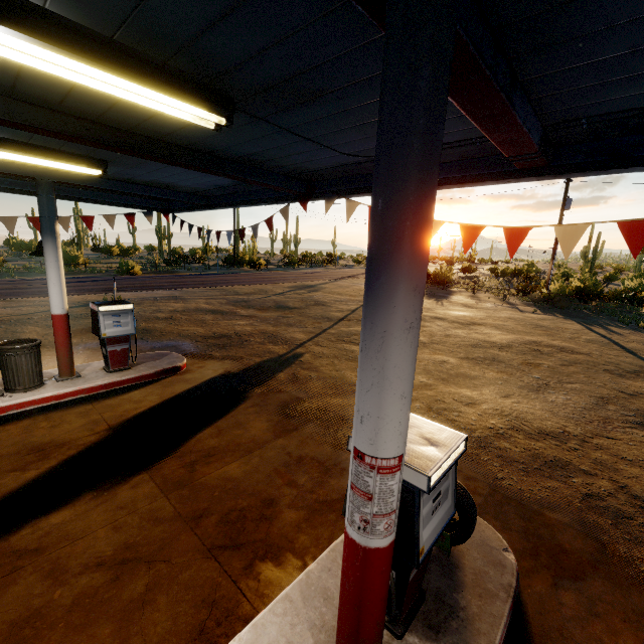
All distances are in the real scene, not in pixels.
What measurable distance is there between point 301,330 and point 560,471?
8.88 meters

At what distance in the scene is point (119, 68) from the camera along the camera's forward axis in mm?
2168

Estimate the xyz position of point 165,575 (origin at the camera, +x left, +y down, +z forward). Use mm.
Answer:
(1478, 2390, 3041)

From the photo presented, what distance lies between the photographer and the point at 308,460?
15.9 ft

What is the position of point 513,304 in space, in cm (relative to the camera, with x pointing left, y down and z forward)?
(-1280, -118, 2150)

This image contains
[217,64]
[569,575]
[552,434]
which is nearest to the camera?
[217,64]

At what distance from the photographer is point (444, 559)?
3.13 m

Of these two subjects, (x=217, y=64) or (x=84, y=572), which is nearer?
(x=217, y=64)

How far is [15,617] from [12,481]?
2.06 m

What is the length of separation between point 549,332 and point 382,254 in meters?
15.9

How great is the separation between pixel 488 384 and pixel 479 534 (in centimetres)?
542

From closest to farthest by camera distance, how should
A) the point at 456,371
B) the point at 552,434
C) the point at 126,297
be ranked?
1. the point at 552,434
2. the point at 456,371
3. the point at 126,297

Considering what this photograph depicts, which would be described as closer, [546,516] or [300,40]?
[300,40]

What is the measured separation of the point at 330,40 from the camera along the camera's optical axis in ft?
6.39

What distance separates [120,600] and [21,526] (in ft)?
5.34

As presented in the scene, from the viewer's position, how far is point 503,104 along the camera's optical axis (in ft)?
7.18

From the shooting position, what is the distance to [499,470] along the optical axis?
486cm

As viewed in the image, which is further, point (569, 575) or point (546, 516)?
point (546, 516)

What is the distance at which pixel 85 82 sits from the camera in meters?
2.20

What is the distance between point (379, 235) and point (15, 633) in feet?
13.6

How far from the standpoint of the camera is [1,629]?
257cm

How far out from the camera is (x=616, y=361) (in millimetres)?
10422

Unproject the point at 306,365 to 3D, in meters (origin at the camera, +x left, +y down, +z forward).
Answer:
(0.43, 1.20, 8.83)
